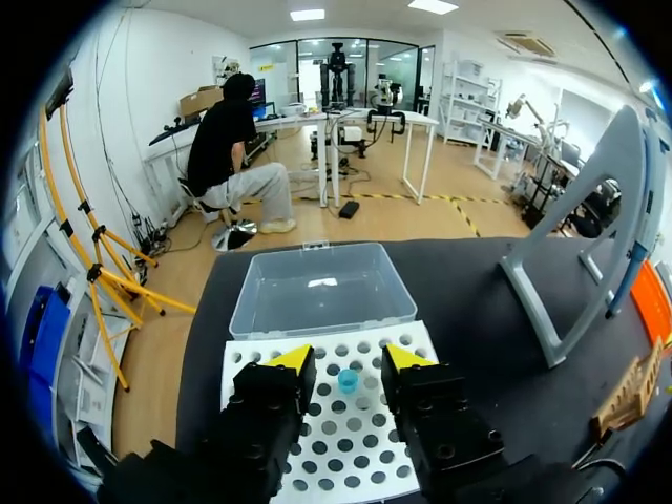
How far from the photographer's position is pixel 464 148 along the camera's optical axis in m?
3.356

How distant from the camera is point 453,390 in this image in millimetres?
69

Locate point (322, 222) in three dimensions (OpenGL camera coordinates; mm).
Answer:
(-179, 298, -1606)

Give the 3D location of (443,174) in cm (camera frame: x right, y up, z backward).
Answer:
(114.0, 104.5, -233.0)

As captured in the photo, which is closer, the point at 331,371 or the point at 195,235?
the point at 331,371

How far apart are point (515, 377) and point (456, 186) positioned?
2.424m

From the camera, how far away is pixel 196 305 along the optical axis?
107.4 centimetres

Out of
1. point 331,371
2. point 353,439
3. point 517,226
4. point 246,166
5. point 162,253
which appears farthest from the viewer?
point 246,166

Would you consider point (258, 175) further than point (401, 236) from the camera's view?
No

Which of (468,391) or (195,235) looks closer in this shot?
(468,391)

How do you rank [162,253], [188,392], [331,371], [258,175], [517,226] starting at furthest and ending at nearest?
1. [517,226]
2. [162,253]
3. [258,175]
4. [188,392]
5. [331,371]

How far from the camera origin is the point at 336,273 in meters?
0.229

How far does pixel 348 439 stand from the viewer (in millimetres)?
88

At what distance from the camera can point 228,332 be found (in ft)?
0.637

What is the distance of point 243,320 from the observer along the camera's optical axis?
0.160 metres

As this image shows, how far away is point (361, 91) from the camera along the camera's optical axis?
4.068 m

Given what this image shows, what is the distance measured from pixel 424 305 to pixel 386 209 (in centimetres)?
160.0

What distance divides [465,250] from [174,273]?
168.3 centimetres

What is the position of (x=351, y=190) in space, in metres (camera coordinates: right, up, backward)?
(0.034, 0.654, -1.948)

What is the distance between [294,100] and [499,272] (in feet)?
18.236

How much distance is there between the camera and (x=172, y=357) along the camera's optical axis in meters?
0.832

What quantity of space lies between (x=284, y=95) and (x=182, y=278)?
483.6cm

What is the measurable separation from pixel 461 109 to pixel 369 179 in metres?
2.965
